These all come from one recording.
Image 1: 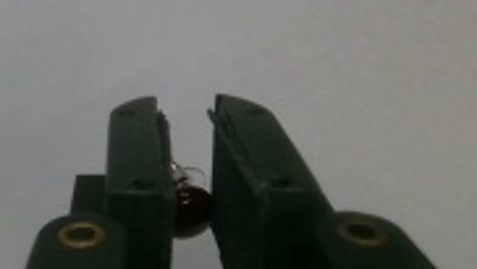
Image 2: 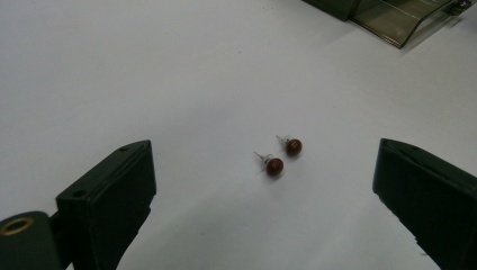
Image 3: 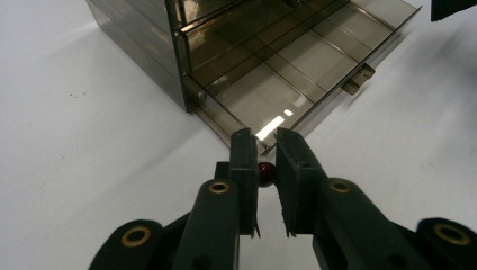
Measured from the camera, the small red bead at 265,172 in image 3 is 9.2 cm away.
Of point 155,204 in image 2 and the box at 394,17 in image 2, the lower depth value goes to point 155,204 in image 2.
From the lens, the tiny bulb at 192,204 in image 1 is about 9.1 cm away.
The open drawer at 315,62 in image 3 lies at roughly 22.3 cm from the camera.
